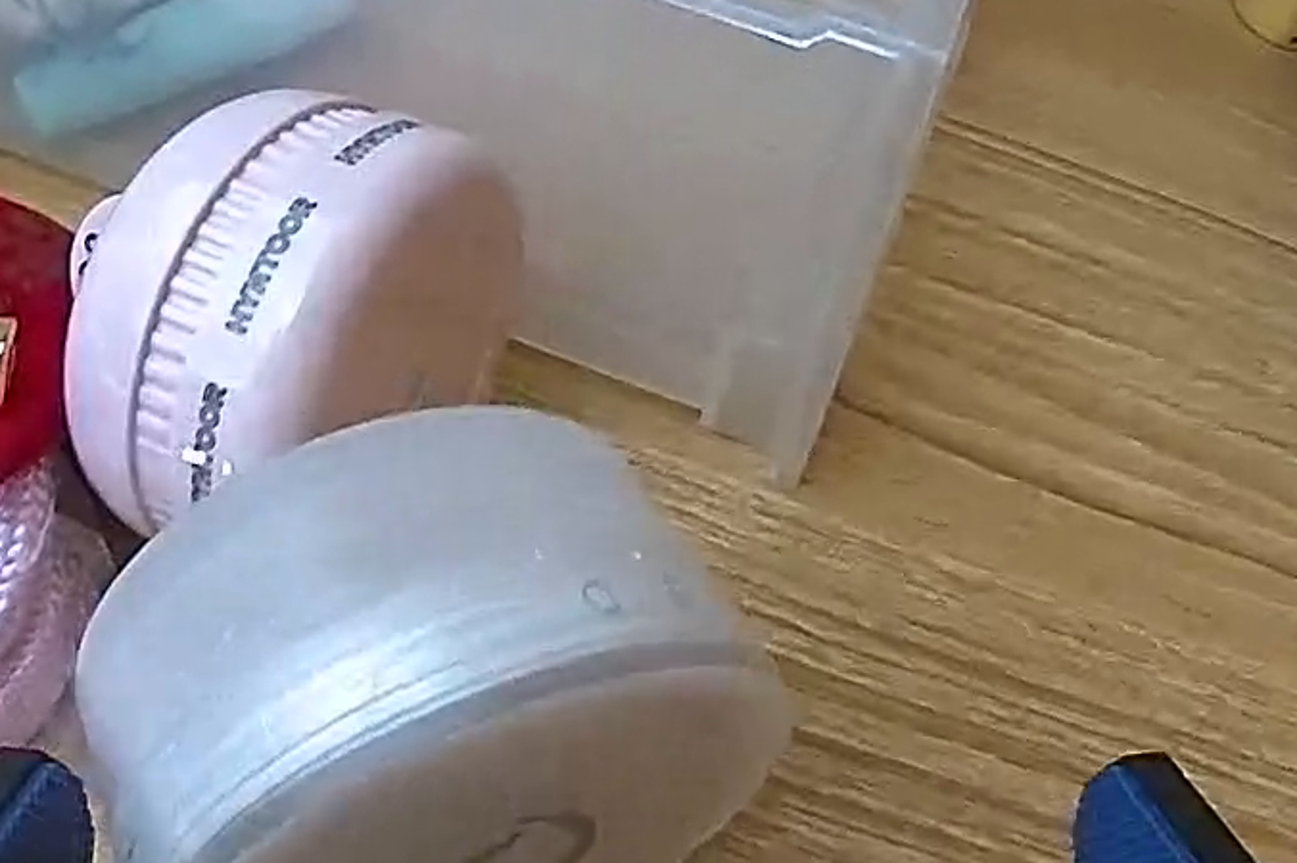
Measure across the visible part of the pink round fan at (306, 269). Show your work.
Physical size ≈ 5.5 cm
Opposite edges: (66, 369), (511, 185)
Size in the image = √((511 − 66)² + (369 − 185)²) = 482 px
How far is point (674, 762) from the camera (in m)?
0.101
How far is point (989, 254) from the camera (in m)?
0.218
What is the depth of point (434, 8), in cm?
14.3
